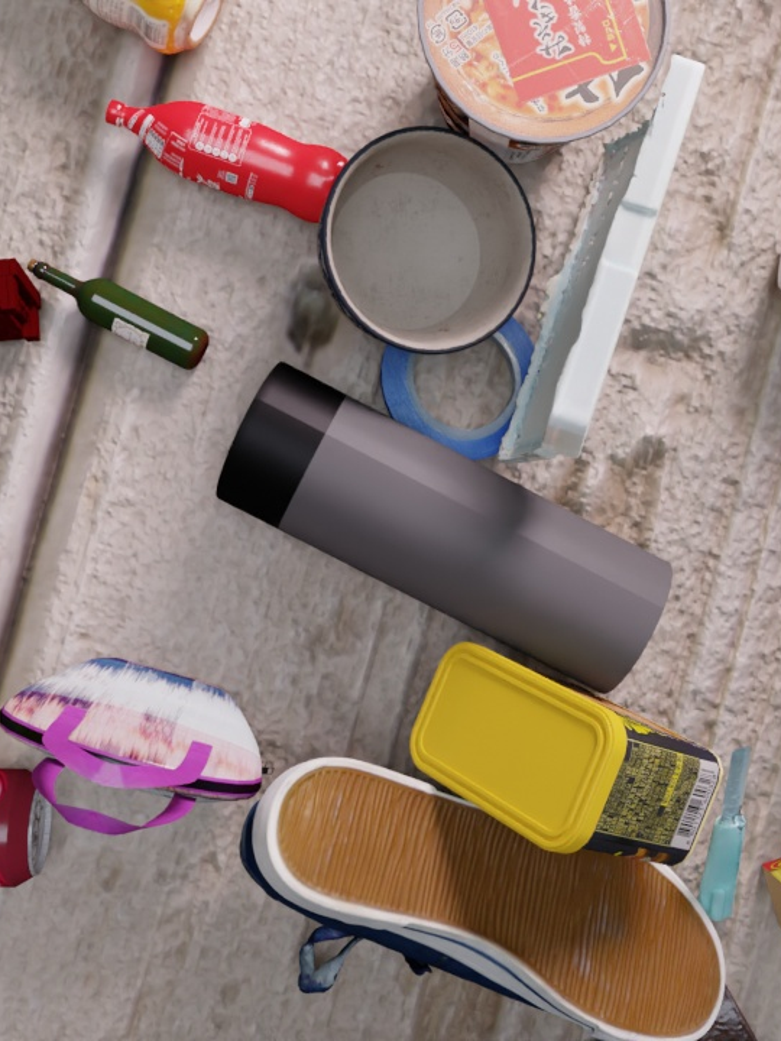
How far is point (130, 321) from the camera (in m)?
0.72
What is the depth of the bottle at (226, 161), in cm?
72.9
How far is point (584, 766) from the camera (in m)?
0.66
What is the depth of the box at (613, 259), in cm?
68.8
